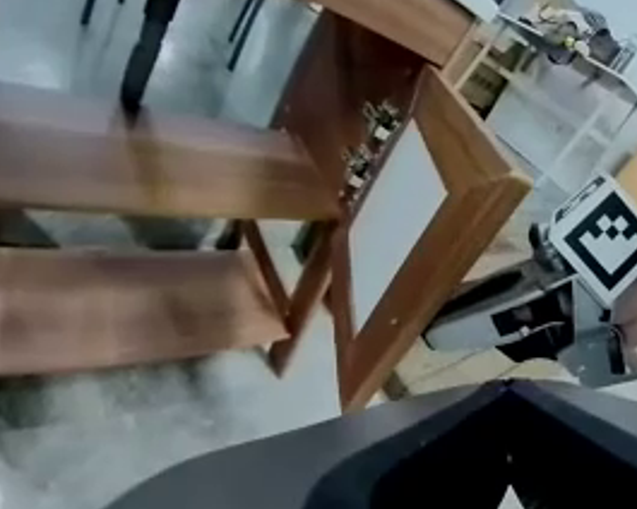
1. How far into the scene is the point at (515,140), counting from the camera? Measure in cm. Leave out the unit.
224.8
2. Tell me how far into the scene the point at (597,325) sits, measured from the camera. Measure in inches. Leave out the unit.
7.8
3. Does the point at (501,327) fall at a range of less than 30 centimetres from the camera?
yes
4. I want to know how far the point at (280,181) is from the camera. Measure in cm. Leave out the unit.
55.8
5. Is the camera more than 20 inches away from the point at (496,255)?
yes
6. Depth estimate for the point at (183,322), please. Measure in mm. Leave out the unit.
676
